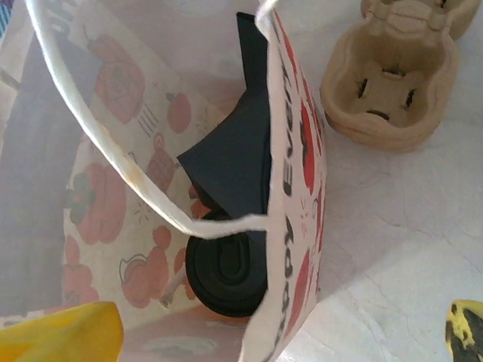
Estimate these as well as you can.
Input: How far in front of the tool tip does the takeout coffee at <230, 275> sit along the approach axis, ignoring sideways offset? A rough figure will do.
Output: 0.15 meters
Input: Is the brown moulded-pulp carrier at <403, 55> positioned to the left or right of the gripper in this frame?
Output: right
Input: gripper to the dark folded sheet at <237, 150>: go left or go right?
Output: left
Input: Identify whether the takeout coffee at <230, 275> is left or right of the gripper in the image.
Output: left
Input: How far up or down in the gripper frame must the TCP shift to be aligned with the brown moulded-pulp carrier at <403, 55>? A rough figure will do.
Output: up by 0.04 meters
Input: How far ahead, along the approach direction, is the dark folded sheet at <237, 150> from the gripper fingers? A rough figure will do.
Output: 0.13 meters
Input: if the hand moves 0.2 meters straight ahead, does it still fall short of the brown moulded-pulp carrier at <403, 55>
Output: yes
